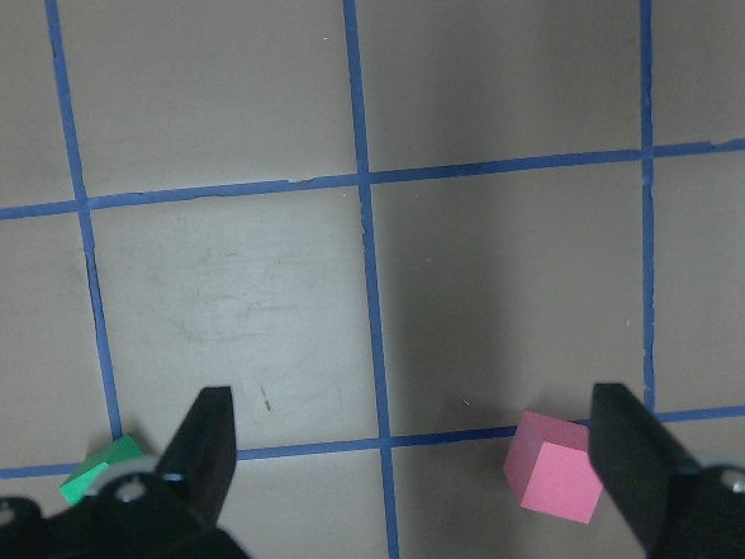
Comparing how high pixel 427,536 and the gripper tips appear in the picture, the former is lower.
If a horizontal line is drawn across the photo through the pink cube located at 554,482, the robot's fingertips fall above it.
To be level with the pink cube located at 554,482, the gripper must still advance 0.292 m.
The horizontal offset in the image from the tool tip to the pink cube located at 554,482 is 0.134 m right.
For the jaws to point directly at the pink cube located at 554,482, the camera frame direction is down.
